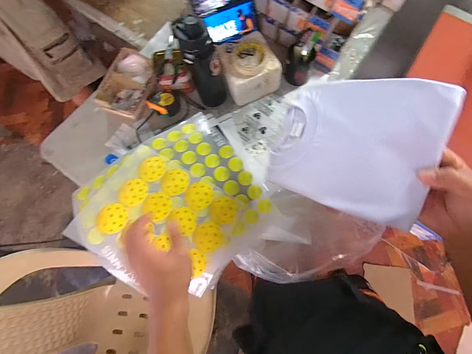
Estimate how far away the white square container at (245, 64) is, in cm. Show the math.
Edge pixels: (240, 38), (263, 97)
Real size ≈ 17.6 cm
Size in the image = √((263 − 240)² + (97 − 38)²) = 63 px
Focal length ≈ 230 px
Depth = focal length × real size ÷ size in the image = 230 × 17.6 ÷ 63 = 64.3 cm
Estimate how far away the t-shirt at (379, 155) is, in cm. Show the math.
Edge pixels: (288, 103), (441, 159)
Real size ≈ 23.7 cm
Size in the image = √((441 − 288)² + (159 − 103)²) = 163 px
Depth = focal length × real size ÷ size in the image = 230 × 23.7 ÷ 163 = 33.4 cm
